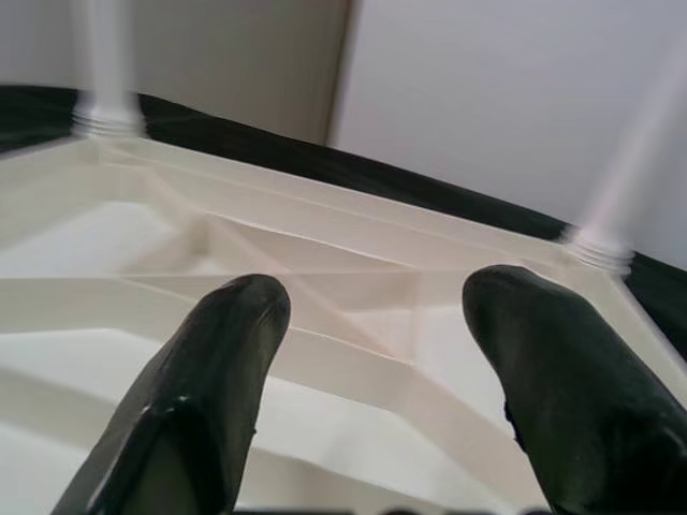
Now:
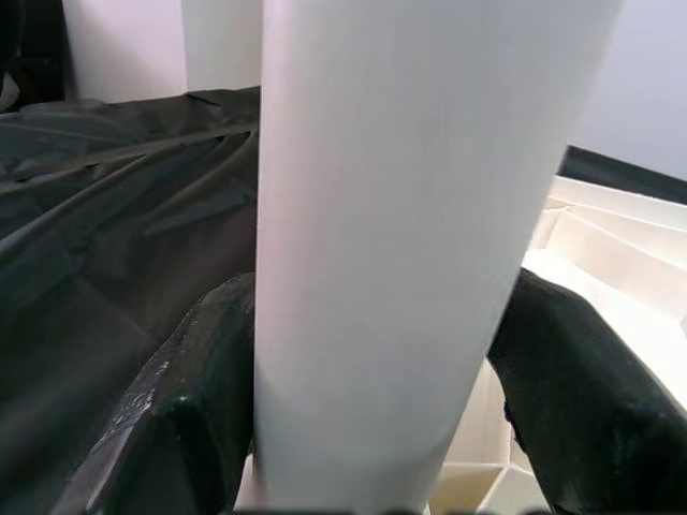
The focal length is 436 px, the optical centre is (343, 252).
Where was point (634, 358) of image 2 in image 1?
on the gripper
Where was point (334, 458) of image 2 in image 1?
out of view
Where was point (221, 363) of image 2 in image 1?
on the gripper
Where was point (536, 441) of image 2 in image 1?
on the gripper
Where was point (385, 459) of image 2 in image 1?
out of view
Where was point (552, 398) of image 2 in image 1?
on the gripper
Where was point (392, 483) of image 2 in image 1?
out of view
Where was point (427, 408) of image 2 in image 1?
out of view
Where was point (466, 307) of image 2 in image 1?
out of view
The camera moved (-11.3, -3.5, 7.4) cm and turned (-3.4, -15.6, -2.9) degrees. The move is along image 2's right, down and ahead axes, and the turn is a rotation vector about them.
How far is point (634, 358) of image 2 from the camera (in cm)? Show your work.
In image 1: it moves with the camera, so can't triangulate
Depth by eye ≈ 6.2 cm
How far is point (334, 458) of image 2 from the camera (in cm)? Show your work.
In image 1: out of view, so can't triangulate
Depth by eye ≈ 6.8 cm
